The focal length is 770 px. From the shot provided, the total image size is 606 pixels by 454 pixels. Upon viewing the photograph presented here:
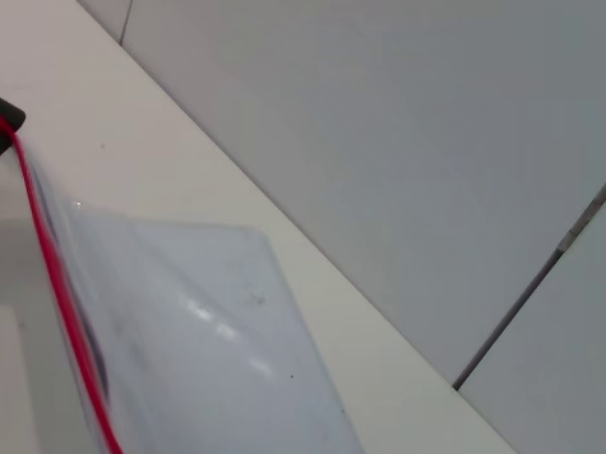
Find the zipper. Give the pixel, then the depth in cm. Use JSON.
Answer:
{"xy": [84, 358], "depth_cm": 38.0}

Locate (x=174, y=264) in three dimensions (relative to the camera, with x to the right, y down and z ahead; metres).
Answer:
(-0.076, 0.022, 0.458)

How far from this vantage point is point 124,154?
527 mm

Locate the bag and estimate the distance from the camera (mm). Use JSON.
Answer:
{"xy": [237, 410], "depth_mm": 389}

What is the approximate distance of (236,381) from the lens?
404 mm

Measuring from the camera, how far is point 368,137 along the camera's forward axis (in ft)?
1.567

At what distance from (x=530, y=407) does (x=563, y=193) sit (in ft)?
0.413

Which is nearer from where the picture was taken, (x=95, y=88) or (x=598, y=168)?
(x=598, y=168)

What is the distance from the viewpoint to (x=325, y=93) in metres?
0.495

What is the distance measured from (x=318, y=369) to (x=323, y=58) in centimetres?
19.5

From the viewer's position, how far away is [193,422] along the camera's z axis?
372 mm

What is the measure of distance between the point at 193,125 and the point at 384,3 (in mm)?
199

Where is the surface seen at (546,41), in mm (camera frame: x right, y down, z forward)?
(120, -92, 386)

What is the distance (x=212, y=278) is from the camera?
0.461 metres

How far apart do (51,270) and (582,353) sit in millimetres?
285

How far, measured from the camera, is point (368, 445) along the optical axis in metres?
0.405

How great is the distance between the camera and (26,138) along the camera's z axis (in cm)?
50.1

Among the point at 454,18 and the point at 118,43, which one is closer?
the point at 454,18
